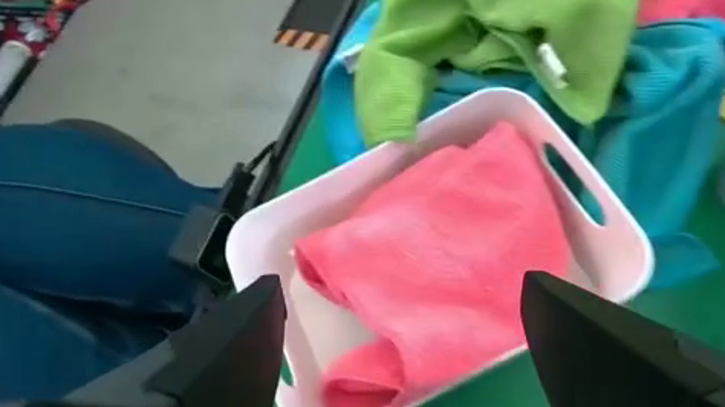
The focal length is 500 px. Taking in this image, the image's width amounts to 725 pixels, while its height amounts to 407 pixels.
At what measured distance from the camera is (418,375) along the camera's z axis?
235mm

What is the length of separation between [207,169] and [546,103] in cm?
134.6

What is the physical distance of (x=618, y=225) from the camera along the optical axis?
0.249 meters

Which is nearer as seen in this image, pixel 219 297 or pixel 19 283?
pixel 219 297

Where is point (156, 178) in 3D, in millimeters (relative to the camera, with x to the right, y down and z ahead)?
(-230, -28, 552)

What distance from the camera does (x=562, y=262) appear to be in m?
0.275

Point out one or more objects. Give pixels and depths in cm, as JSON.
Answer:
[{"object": "pink towel", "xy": [439, 276], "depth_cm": 26.6}]

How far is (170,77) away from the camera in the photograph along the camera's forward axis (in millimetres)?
1716

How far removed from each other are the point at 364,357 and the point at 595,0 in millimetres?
219

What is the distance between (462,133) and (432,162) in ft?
0.094

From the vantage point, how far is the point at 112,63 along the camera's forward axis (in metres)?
1.824

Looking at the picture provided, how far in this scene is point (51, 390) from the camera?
473mm

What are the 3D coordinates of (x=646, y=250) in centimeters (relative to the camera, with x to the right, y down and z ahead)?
(13.2, 2.2, 23.2)

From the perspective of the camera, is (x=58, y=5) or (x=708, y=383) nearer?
(x=708, y=383)

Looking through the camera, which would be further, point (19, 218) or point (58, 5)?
point (58, 5)

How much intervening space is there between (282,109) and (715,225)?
134.5 cm

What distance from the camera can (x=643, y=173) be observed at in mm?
284

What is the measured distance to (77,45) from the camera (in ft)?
6.308
